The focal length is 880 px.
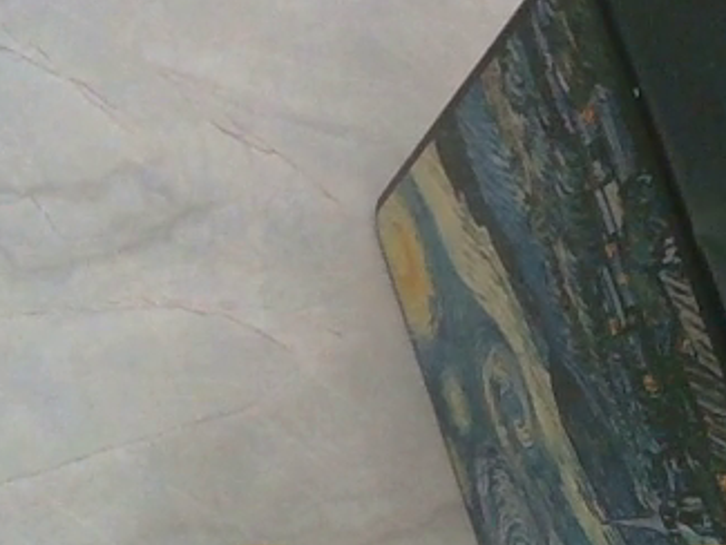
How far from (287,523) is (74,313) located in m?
0.10

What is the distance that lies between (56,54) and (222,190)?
0.230 feet

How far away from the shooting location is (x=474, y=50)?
0.33 meters

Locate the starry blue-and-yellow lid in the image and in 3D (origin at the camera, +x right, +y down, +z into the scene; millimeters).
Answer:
(543, 461), at (47, 49, 225)

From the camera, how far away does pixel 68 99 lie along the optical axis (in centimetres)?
30.3

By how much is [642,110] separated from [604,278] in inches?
1.53

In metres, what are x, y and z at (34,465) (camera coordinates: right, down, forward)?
(-0.098, 0.058, 0.280)

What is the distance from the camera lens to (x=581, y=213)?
17.8cm

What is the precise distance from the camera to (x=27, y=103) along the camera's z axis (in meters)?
0.30

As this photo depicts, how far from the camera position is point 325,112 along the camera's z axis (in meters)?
0.32

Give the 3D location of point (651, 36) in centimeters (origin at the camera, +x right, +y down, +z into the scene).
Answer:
(5.2, -4.2, 15.1)

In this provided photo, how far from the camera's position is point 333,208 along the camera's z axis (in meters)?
0.31

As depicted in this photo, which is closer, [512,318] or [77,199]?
[512,318]

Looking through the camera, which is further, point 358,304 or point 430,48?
point 430,48

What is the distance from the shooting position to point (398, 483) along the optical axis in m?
0.30

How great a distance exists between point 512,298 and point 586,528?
0.06m

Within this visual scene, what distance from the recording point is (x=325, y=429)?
0.29m

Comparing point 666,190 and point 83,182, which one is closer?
point 666,190
